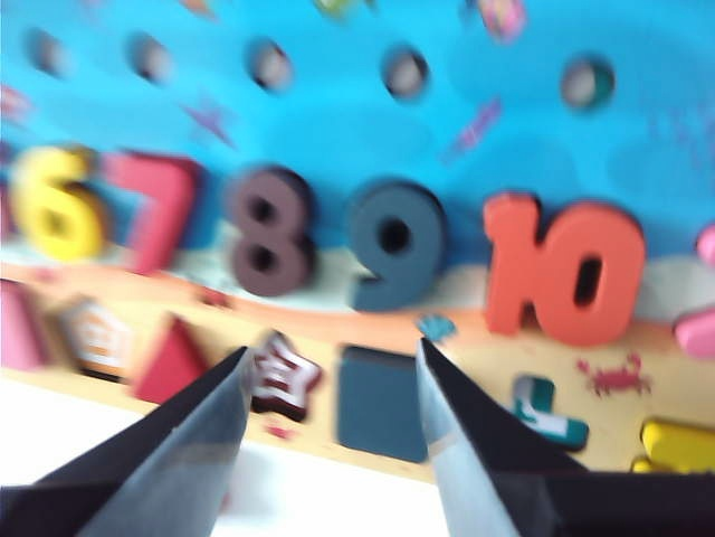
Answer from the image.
Can you tell how far the cube @ x=380, y=402 is from the camera, in inches? Return JSON. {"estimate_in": 7.0}
Estimate the camera's range to the spot at x=613, y=462. (Unit: inches) Return JSON. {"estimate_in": 6.6}
So is the spot at x=404, y=314 further from the camera than 3.4 inches, would you say? Return JSON. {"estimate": true}
Depth check: is the spot at x=699, y=29 in front of the spot at x=391, y=487 from the camera's point of view? Return JSON. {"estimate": true}
Determine whether the spot at x=453, y=256 is located at a distance greater than 2.8 inches from the camera. Return JSON. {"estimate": true}
What depth does the camera see the spot at x=136, y=166 at, in inches? Return JSON. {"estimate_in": 6.6}
Not the pixel distance, the real one: how far is the cube @ x=380, y=402 from the spot at x=391, y=487, in inches? Return JSON. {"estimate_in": 1.7}
